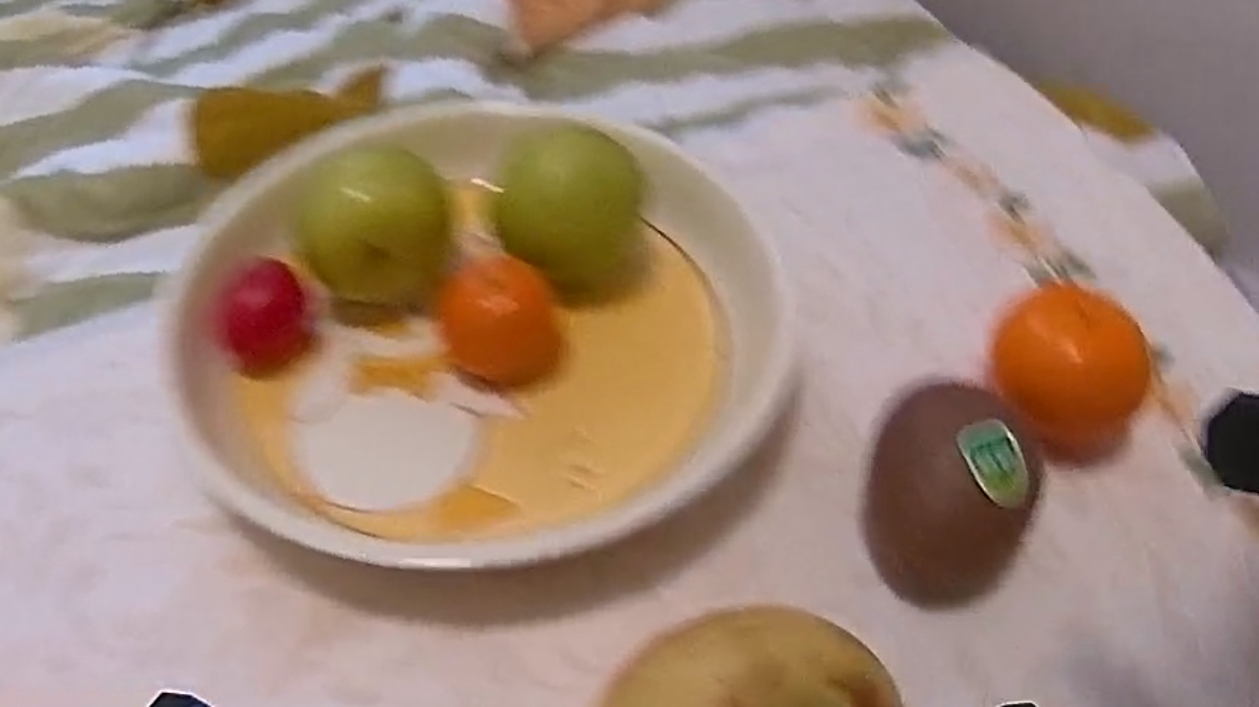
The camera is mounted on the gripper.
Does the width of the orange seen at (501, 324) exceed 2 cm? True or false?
true
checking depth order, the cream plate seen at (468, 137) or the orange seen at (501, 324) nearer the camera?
the orange
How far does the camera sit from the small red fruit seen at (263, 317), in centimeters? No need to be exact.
26 cm
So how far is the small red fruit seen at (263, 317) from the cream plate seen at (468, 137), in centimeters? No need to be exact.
11 cm
